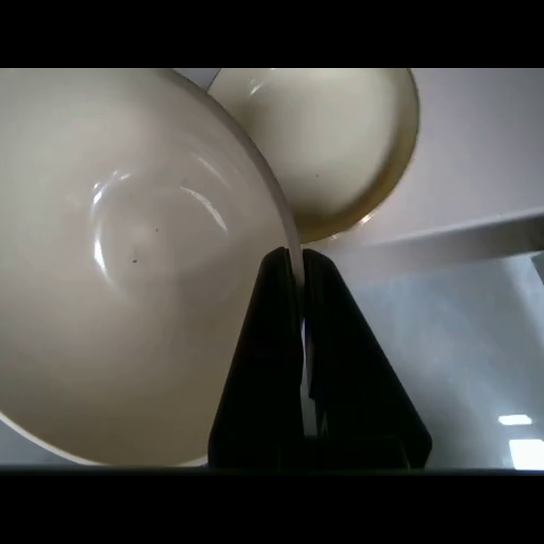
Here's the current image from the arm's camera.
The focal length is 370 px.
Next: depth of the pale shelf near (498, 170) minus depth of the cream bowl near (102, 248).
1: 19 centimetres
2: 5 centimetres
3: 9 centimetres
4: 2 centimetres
2
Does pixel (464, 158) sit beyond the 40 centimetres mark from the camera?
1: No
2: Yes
1
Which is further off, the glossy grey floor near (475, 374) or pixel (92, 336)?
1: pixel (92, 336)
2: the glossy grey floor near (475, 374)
2
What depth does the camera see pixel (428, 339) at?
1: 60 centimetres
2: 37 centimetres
1
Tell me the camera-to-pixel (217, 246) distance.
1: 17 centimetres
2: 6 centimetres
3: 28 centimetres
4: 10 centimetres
1
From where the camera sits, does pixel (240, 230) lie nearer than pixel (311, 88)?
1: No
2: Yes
2
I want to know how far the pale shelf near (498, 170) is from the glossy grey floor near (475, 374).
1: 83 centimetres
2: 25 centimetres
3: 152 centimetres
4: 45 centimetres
4
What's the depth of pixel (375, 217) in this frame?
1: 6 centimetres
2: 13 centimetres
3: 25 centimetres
3
